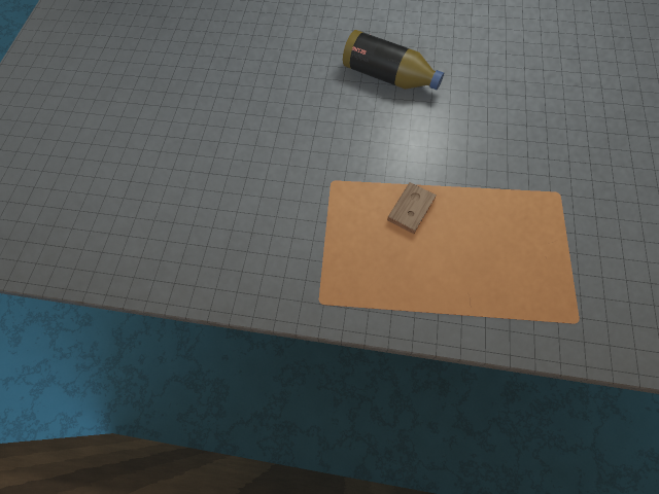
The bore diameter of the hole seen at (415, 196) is 0.015 meters.
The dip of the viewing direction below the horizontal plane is 67 deg.
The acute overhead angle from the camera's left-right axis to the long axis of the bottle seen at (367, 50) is 29 deg.
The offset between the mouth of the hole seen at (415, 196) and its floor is 0.004 meters.
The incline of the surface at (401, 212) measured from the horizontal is 0 deg.
